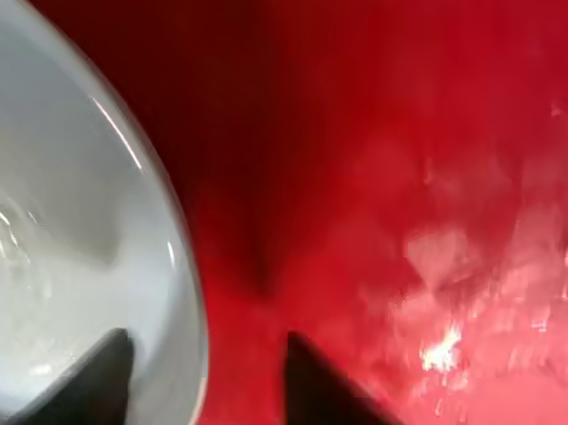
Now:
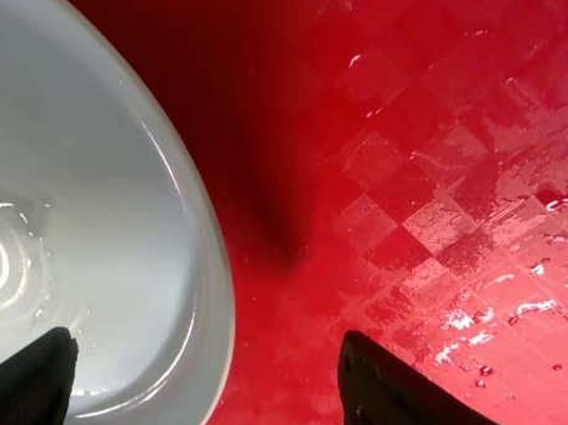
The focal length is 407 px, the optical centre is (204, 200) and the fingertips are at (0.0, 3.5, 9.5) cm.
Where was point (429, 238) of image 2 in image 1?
[430, 271]
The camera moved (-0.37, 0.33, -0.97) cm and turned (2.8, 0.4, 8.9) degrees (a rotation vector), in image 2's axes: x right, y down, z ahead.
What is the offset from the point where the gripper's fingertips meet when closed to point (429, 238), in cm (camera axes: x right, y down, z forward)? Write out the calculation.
In image 1: (430, 271)
Lens distortion: small
Without the rotation = (430, 271) rotated by (-2.8, -0.4, -8.9) degrees = (438, 255)
Disparity in y = 255 − 238 = 17 px
Pixels from centre = 255 − 200 = 55 px
Depth = (focal length × move down − pixels from centre × move ahead) / disparity = (407 × 0.33 − 55 × (-0.97)) / 17 = (134.31 − (-53.35)) / 17 = 187.66 / 17 = 11.0 cm
Right of the camera = (x − centre x) × depth / focal length = (429 − 204) × 11.0 / 407 = 6.1 cm
Down from the camera = (y − centre y) × depth / focal length = (238 − 200) × 11.0 / 407 = 1.0 cm
Offset = (right, down, depth) − fingertips = (6.1, 1.0, 11.0) − (0.0, 3.5, 9.5) = (6.1, -2.5, 1.5) cm
Is that point where the fingertips would close? no
